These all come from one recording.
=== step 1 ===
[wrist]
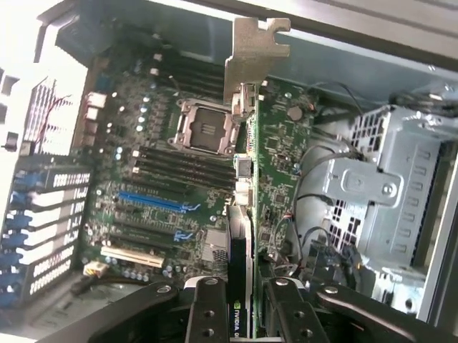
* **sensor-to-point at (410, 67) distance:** 0.26 metres.
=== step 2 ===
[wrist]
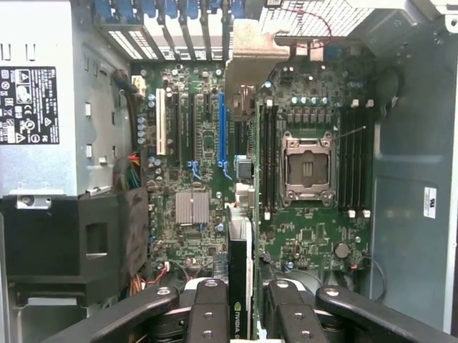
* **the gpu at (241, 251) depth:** 0.12 metres.
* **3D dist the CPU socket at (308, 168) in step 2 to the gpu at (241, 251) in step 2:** 0.29 metres.
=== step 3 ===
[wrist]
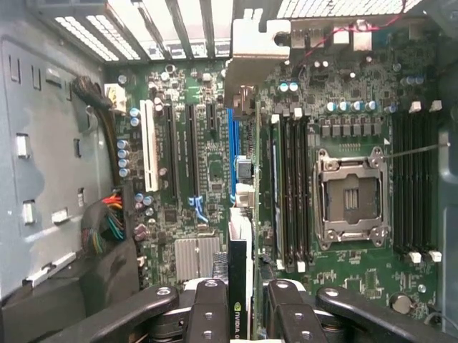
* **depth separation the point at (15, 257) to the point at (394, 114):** 0.13 metres.
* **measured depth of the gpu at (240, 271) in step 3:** 0.12 metres.
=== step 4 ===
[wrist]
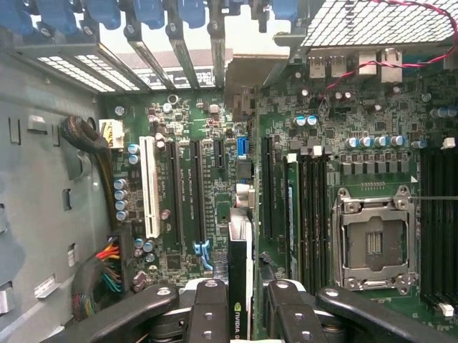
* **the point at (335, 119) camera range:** 0.25 metres.
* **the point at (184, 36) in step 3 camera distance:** 0.22 metres.
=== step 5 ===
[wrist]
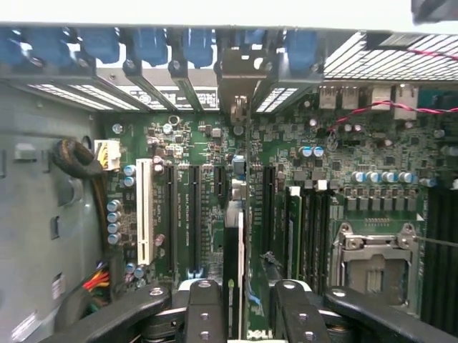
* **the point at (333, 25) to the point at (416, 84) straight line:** 0.16 metres.
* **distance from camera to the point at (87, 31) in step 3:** 0.20 metres.
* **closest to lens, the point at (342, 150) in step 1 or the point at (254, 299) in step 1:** The point at (254, 299) in step 1.
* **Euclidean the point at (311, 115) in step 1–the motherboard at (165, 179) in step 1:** 0.23 metres.
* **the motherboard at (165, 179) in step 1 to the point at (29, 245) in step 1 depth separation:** 0.11 metres.
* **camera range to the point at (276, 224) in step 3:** 0.27 metres.
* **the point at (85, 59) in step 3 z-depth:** 0.24 metres.
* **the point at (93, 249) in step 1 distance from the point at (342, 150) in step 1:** 0.39 metres.
